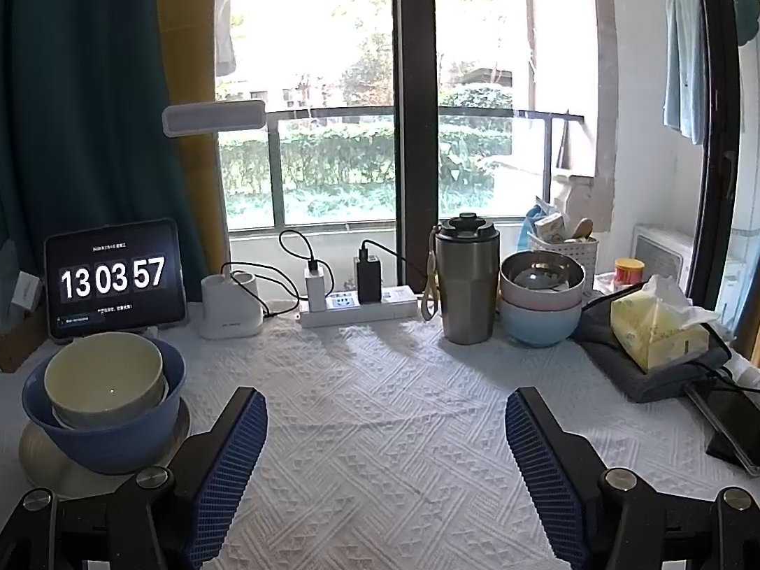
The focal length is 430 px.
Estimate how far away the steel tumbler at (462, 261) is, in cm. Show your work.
Actual size ≈ 18.4 cm
Edges: (455, 344), (467, 212)
Size in pixels = √((467 − 455)² + (344 − 212)²) = 133 px
Depth = focal length × actual size ÷ size in pixels = 430 × 18.4 ÷ 133 = 59.5 cm
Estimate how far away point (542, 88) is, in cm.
211.2
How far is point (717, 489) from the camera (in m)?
0.272
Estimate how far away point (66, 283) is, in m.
0.562
